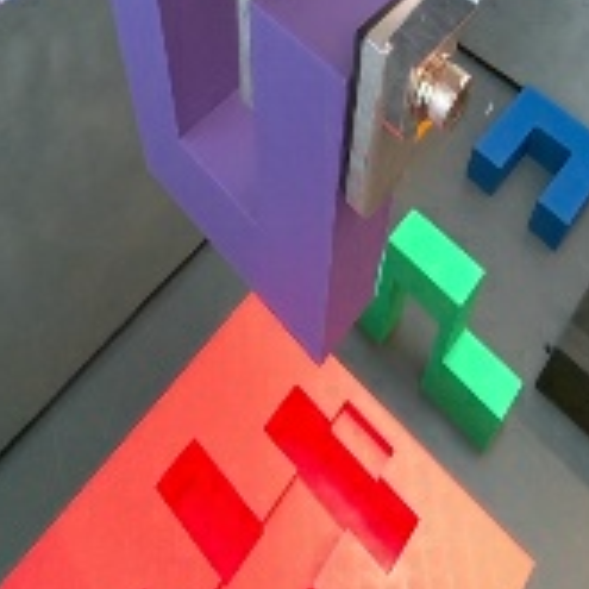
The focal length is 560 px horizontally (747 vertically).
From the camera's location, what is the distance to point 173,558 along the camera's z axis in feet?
1.12

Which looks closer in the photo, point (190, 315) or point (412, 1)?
point (412, 1)

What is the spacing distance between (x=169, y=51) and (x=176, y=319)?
309 millimetres

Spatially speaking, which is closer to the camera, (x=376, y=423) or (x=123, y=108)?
(x=376, y=423)

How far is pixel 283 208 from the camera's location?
6.72 inches

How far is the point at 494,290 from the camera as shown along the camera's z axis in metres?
0.49

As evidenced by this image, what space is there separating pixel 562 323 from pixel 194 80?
39.6cm

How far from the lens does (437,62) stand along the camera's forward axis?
11.4 centimetres

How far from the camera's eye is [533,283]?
0.50 m

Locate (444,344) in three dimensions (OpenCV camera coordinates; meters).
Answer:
(0.106, 0.026, 0.402)

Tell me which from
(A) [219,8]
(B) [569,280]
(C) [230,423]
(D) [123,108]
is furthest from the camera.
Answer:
(B) [569,280]

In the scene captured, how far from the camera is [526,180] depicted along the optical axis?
1.802 feet

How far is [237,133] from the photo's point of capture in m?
0.21

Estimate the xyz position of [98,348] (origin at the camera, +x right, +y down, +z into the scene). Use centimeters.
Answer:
(-15.9, 3.2, 45.4)

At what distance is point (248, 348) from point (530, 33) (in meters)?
0.41

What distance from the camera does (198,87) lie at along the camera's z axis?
20.0 cm

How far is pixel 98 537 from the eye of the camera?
346mm

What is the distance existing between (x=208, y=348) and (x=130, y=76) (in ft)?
0.69

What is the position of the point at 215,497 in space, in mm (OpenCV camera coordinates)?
(-55, 107, 400)

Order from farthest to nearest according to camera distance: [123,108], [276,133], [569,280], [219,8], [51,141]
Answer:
1. [569,280]
2. [123,108]
3. [51,141]
4. [219,8]
5. [276,133]

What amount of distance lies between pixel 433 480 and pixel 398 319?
0.418 feet

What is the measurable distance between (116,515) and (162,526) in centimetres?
3.0

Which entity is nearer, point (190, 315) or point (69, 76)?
point (69, 76)
